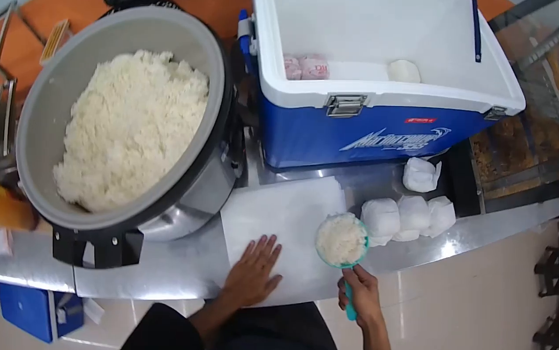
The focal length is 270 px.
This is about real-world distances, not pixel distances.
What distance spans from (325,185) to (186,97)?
36.8 cm

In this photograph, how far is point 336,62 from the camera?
0.679 m

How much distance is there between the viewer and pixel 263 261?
56.5 centimetres

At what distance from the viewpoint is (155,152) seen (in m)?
0.397

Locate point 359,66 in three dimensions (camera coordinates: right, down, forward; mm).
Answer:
(220, -301, 681)

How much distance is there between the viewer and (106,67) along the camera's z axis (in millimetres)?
422

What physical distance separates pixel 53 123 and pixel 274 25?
41.8 centimetres

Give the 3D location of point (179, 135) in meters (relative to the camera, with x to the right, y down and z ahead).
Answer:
(-0.161, -0.065, 0.413)

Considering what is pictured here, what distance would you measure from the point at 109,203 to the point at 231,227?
0.295m

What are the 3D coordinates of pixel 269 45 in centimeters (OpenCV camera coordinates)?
(-1.2, -16.1, 31.0)

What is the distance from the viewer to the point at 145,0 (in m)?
0.350

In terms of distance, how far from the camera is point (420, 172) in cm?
61.5

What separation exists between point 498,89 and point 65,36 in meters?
1.034

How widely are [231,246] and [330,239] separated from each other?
0.234 m

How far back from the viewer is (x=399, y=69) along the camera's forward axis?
64.8cm

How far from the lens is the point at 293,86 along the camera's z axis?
0.988ft

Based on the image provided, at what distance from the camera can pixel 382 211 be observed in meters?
0.548
